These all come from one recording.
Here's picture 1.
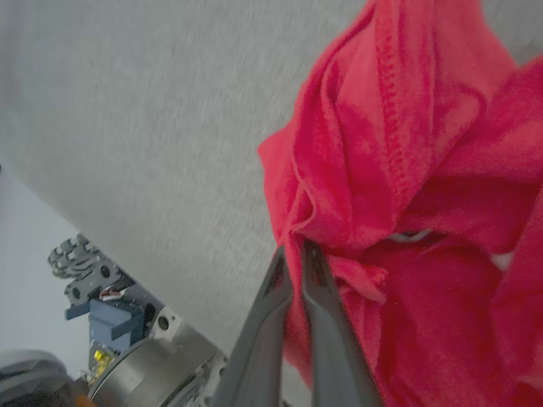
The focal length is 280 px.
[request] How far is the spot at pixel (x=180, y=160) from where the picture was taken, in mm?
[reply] 177 millimeters.
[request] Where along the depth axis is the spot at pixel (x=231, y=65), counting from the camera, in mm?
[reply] 152 millimeters.
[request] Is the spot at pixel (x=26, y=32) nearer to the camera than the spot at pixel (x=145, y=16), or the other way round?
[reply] The spot at pixel (x=145, y=16).
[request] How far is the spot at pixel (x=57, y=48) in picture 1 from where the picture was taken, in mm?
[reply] 211 millimeters.
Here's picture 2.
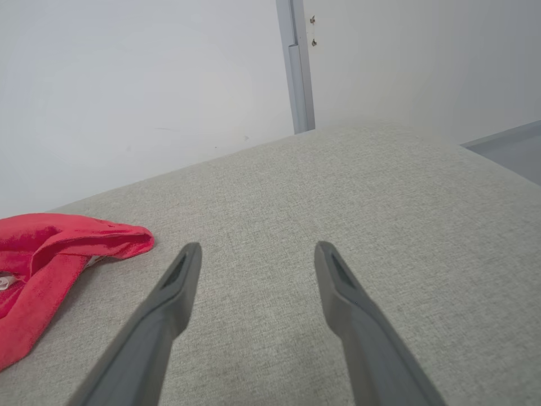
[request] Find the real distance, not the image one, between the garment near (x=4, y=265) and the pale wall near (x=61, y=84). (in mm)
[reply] 346 millimeters.
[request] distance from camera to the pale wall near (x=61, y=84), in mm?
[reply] 417 millimeters.
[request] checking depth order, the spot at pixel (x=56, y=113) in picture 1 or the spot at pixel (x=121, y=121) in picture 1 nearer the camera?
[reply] The spot at pixel (x=121, y=121) in picture 1.
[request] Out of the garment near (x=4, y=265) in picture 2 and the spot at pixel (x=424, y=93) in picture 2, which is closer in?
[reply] The garment near (x=4, y=265) in picture 2.
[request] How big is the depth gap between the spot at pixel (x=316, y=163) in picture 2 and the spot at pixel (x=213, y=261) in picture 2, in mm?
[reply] 101 millimeters.
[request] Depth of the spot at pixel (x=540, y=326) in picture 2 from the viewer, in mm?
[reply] 148 millimeters.
